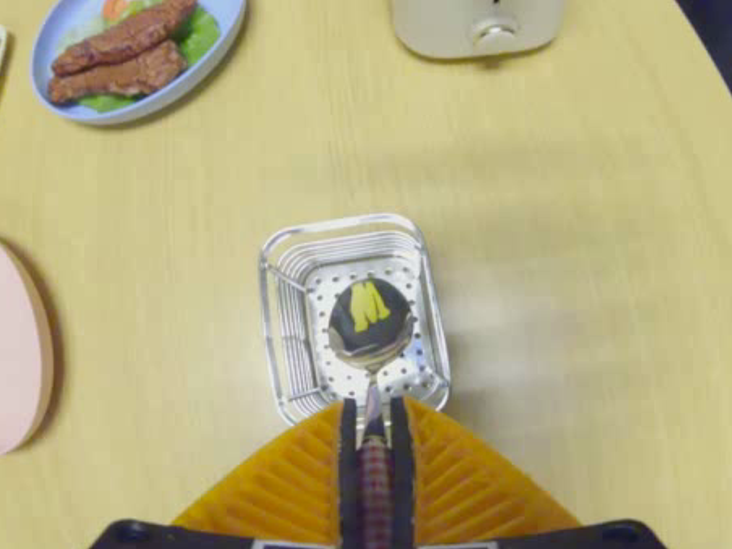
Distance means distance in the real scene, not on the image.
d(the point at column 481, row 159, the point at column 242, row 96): 187mm
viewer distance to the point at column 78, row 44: 343mm
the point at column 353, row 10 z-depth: 369mm
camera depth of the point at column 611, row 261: 312mm
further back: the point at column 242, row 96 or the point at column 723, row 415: The point at column 242, row 96
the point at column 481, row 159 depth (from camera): 336mm
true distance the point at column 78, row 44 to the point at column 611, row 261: 449mm
